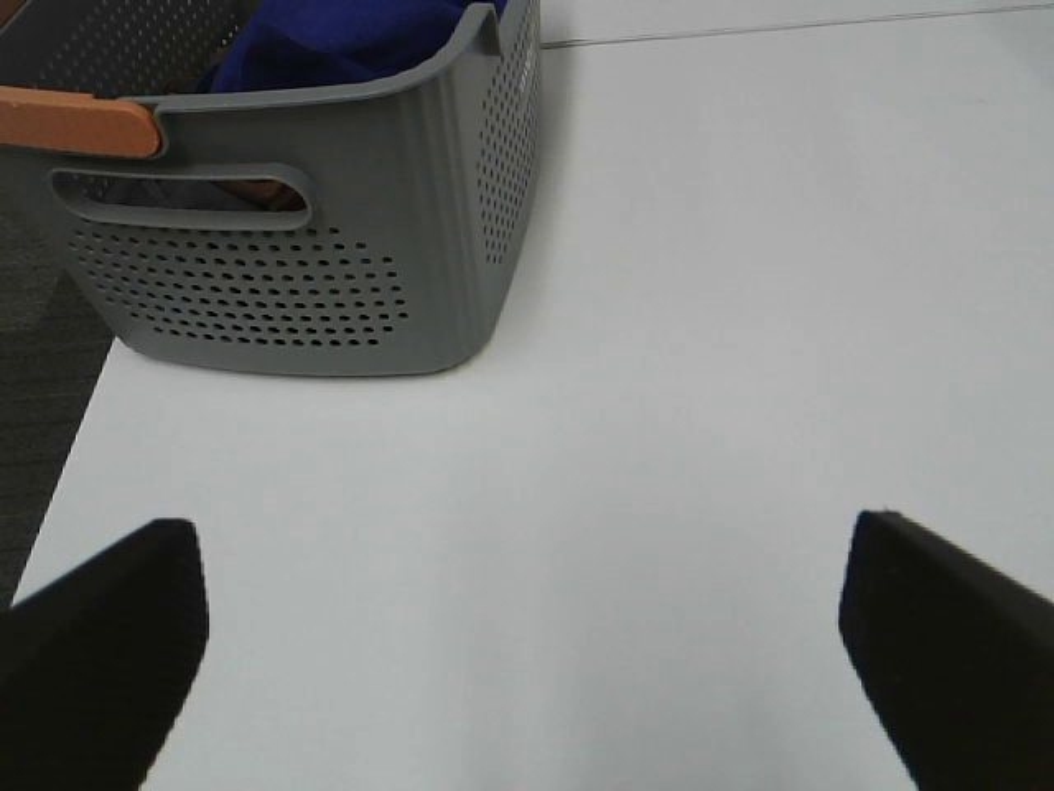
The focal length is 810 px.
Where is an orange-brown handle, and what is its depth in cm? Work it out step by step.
Location: (74, 124)
Edges: (77, 152), (83, 94)
Apparent span = √((83 − 77)² + (152 − 94)²) = 58 px
Actual span ≈ 2.4 cm
Distance = focal length × actual span / apparent span = 810 × 2.4 / 58 = 33.5 cm
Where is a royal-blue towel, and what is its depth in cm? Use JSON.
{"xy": [338, 37], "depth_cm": 52.3}
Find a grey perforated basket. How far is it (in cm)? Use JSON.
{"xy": [330, 248], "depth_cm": 37.9}
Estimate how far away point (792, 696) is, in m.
0.336
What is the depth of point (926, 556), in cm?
10.2
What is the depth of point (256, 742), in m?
0.340
